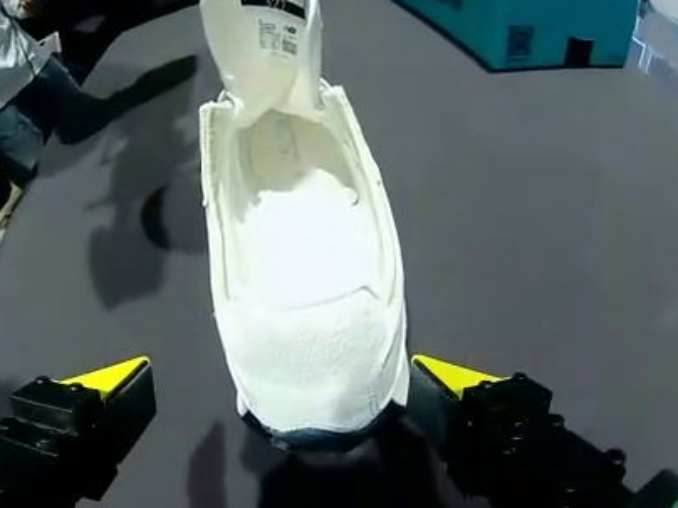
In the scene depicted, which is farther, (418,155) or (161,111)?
(161,111)

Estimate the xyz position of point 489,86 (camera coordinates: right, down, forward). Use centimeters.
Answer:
(17.2, -17.8, 33.7)

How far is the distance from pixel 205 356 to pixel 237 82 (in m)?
0.159

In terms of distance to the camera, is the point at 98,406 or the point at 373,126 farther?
the point at 373,126

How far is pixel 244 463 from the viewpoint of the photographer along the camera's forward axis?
16.4cm

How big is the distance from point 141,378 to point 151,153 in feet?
0.993

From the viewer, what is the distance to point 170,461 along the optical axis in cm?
16.3

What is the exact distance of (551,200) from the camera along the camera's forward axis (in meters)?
0.245

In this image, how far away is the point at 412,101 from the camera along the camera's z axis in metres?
0.327

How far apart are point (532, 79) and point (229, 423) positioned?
0.453 m

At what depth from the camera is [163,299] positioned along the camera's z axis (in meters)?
0.225

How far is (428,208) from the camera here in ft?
0.821

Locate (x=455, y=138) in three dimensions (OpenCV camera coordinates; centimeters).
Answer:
(10.5, -9.9, 29.1)

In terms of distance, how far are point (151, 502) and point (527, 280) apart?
0.266 m

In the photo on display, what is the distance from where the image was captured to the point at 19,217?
0.294 meters

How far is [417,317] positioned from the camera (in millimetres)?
206
